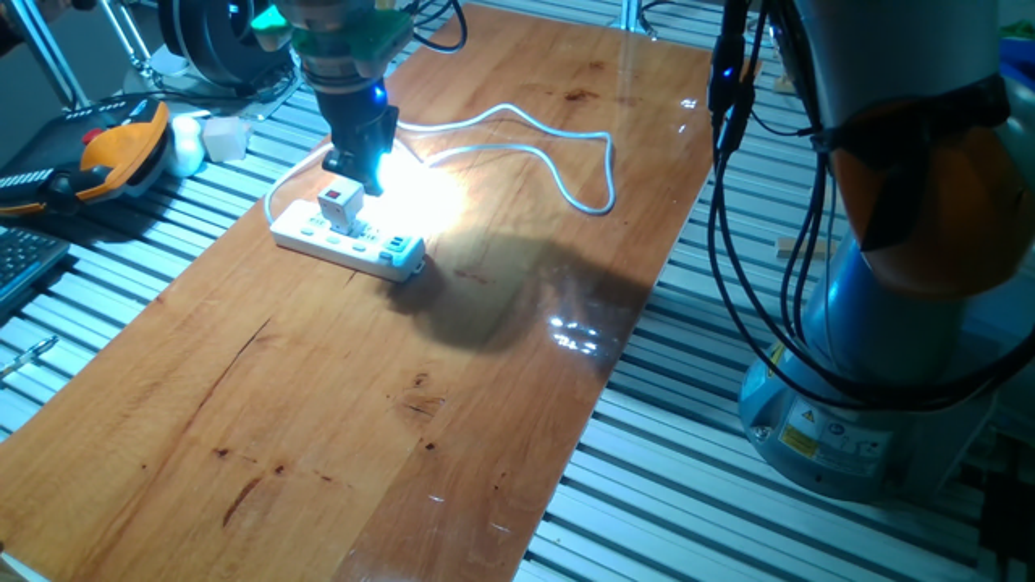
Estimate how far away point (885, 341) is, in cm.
65.2
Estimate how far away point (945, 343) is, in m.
0.645
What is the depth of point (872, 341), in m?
0.655
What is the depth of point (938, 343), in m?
0.645
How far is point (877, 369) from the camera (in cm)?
65.3
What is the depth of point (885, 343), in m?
0.652
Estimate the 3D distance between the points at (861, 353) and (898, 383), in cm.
4.0
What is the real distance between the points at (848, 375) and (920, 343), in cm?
6.5
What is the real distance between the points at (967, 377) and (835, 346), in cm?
12.2
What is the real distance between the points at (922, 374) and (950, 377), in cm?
2.9
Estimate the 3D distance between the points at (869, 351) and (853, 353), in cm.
1.3
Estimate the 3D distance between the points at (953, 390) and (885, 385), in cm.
6.8
